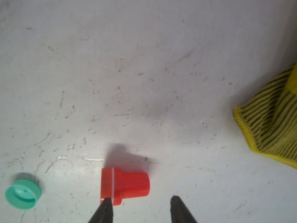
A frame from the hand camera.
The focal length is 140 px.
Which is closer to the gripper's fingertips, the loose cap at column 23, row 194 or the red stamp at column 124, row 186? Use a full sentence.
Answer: Relative to the fingertips, the closer of the loose cap at column 23, row 194 and the red stamp at column 124, row 186 is the red stamp.
